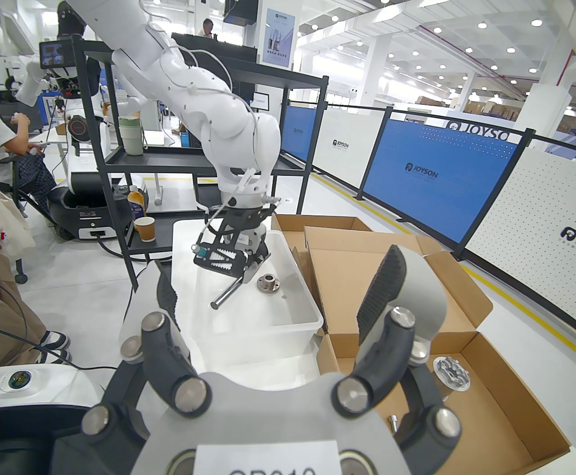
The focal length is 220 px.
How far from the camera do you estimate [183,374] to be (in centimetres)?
6.2

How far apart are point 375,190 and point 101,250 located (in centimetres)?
289.5

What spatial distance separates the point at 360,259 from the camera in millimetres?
510

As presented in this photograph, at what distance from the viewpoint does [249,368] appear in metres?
0.34

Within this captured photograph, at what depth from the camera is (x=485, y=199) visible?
1.67 m

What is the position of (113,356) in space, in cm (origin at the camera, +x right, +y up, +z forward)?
(-75.4, -56.4, 92.7)

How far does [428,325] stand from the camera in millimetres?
75

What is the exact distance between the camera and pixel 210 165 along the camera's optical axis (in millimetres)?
925

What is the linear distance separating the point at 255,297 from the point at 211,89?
39.1cm

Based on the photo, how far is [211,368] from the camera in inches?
13.02

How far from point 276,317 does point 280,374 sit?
0.377ft

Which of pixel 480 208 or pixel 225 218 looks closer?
pixel 225 218

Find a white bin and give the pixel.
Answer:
(314, 319)

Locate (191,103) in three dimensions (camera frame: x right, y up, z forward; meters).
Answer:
(-0.128, 0.179, 0.297)

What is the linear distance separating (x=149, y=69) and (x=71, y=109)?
175.1cm

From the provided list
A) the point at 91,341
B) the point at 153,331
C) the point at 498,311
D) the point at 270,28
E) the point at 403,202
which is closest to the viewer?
the point at 153,331

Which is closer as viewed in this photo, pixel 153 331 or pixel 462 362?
pixel 153 331

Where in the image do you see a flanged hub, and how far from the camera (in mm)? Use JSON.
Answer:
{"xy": [268, 284], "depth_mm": 487}

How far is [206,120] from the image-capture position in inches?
11.76
